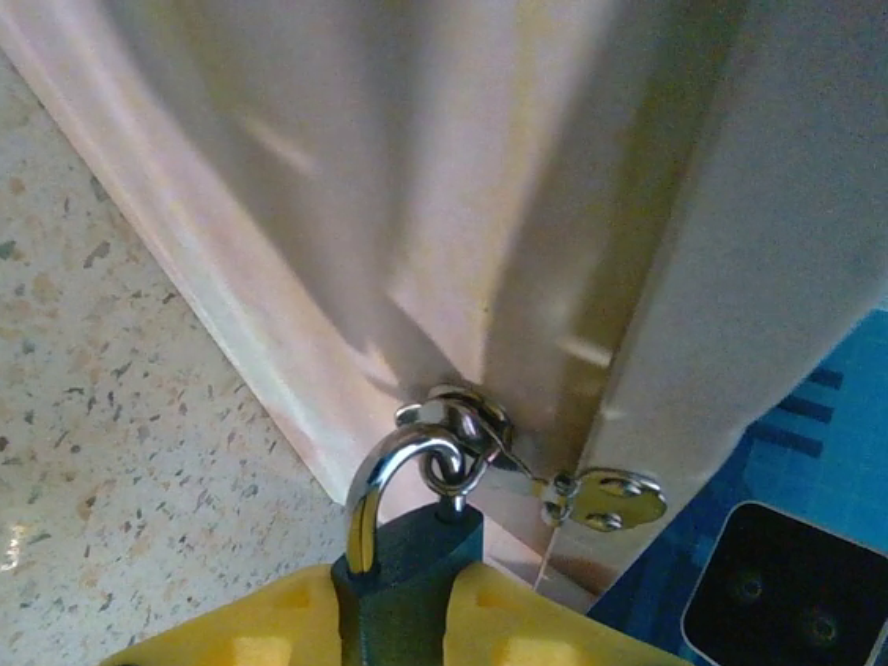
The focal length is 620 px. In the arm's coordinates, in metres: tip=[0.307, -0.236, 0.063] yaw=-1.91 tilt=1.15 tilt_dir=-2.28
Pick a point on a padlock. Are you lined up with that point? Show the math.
Padlock: at (408, 586)
Where the gripper would land if lowered vertically: (128, 475)
Gap right in the image ≈ 0.000 m
Gap up in the image ≈ 0.009 m, ignoring height (the point only appears below the landing spot because of the viewpoint)
Image right, in the arm's axes = (cos(yaw), sin(yaw)) = (cos(-1.91), sin(-1.91)) = (-0.333, -0.943)
Image up, in the arm's axes = (-sin(yaw), cos(yaw)) = (0.943, -0.333)
Move = gap right * image right + gap up * image up = 0.000 * (-0.333, -0.943) + 0.009 * (0.943, -0.333) = (0.008, -0.003) m
Target = tip + move = (0.307, -0.236) + (0.008, -0.003) = (0.315, -0.239) m
Distance to move = sqrt(0.008^2 + (-0.003)^2) = 0.009 m
Lined up (within 0.02 m)? 0.009 < 0.02, so yes
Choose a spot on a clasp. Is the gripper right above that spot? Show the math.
Clasp: at (457, 413)
Where the gripper would land if lowered vertically: (128, 475)
Gap right in the image ≈ 0.021 m
Gap up in the image ≈ 0.022 m
Image right, in the arm's axes = (cos(yaw), sin(yaw)) = (cos(-1.91), sin(-1.91)) = (-0.333, -0.943)
Image up, in the arm's axes = (-sin(yaw), cos(yaw)) = (0.943, -0.333)
Move = gap right * image right + gap up * image up = 0.021 * (-0.333, -0.943) + 0.022 * (0.943, -0.333) = (0.014, -0.027) m
Target = tip + move = (0.307, -0.236) + (0.014, -0.027) = (0.321, -0.263) m
Distance to move = sqrt(0.014^2 + (-0.027)^2) = 0.030 m
Lined up (within 0.02 m)? 0.030 >= 0.02, so no
